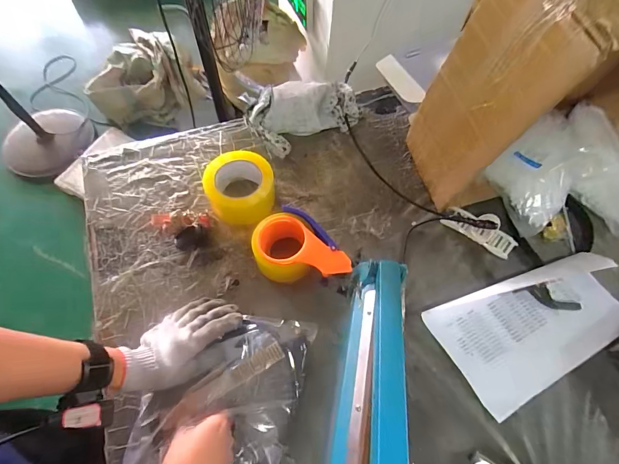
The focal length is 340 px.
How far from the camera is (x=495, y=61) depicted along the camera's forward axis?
43.0cm

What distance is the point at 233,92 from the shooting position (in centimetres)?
136.3

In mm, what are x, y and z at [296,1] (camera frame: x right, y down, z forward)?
(-51, -897, 1366)

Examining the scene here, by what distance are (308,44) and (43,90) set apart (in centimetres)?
130.7

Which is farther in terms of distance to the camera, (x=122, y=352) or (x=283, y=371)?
(x=283, y=371)

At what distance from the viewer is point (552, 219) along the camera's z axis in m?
0.60

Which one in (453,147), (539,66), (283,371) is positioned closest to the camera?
(539,66)

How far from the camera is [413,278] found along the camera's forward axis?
22.31 inches

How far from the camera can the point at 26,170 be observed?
147.6 cm

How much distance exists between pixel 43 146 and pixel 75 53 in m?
0.84

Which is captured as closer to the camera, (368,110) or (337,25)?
(368,110)

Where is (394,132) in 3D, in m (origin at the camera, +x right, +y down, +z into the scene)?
(0.176, -0.207, 0.722)

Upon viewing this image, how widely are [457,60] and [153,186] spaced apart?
0.54 metres

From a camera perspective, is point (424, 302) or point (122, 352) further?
point (424, 302)

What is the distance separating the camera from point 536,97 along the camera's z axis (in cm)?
39.3

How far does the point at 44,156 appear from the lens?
149.8 centimetres

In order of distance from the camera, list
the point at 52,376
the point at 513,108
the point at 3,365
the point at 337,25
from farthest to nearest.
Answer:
1. the point at 337,25
2. the point at 513,108
3. the point at 52,376
4. the point at 3,365

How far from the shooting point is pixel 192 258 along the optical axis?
0.56 metres

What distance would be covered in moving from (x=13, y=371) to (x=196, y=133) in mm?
503

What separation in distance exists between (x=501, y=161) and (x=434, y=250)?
0.700 ft

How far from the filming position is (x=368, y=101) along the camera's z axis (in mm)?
760

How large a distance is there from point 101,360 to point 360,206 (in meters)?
0.46

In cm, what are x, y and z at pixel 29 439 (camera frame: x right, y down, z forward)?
(-38.2, 28.4, 42.9)
